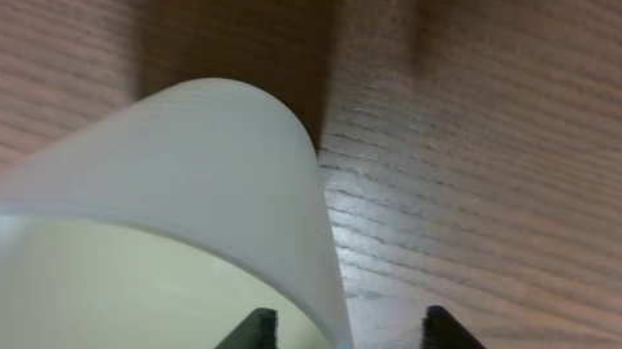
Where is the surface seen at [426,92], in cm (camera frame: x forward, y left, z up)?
(12.4, -3.5, 2.4)

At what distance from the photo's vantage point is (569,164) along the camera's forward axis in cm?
13.2

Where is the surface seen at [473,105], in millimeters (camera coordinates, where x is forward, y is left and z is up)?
(125, -49, 21)

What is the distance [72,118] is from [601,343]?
22.1cm

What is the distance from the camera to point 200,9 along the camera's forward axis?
11.8 centimetres

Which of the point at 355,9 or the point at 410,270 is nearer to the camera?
the point at 355,9

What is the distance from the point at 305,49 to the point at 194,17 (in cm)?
3.2

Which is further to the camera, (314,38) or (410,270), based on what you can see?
(410,270)

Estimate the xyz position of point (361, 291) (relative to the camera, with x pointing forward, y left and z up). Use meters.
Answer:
(0.163, -0.020, -0.046)

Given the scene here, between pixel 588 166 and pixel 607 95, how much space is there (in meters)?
0.024

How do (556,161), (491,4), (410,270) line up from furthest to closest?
(410,270), (556,161), (491,4)

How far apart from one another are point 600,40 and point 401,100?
0.191 ft

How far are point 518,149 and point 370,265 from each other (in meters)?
0.066

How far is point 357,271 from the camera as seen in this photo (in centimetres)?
15.9

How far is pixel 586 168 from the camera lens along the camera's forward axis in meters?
0.133

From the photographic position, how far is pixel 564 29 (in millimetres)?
113

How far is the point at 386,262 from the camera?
156 mm

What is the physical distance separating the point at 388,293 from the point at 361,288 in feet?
0.037

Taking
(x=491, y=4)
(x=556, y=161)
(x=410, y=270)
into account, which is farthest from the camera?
(x=410, y=270)

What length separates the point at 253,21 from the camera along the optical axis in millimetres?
118

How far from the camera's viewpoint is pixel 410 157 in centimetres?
13.5

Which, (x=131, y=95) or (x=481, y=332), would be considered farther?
(x=481, y=332)

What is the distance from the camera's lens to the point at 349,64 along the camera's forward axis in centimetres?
12.2
